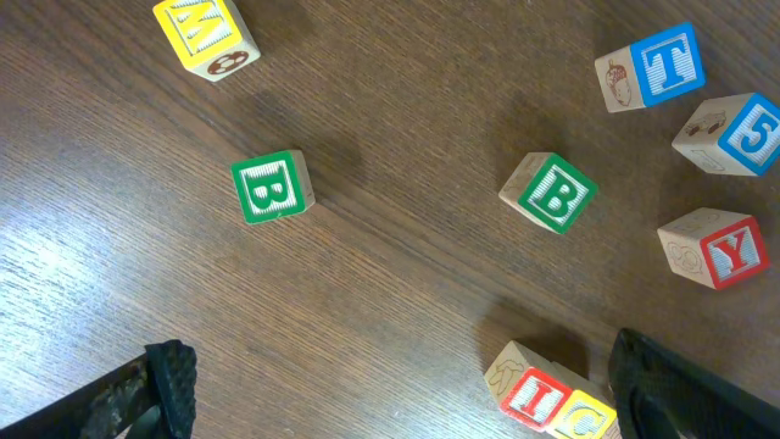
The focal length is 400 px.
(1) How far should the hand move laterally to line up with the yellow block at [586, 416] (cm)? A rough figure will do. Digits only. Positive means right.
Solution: +11
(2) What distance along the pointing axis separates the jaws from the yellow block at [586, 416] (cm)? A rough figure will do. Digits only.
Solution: 7
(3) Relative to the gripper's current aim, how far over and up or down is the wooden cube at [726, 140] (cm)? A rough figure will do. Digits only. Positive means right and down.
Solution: (+16, -2)
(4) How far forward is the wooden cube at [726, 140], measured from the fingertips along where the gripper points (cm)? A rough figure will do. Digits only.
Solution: 12
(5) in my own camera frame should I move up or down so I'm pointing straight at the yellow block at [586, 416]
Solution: down
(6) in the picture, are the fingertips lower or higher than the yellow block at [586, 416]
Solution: higher
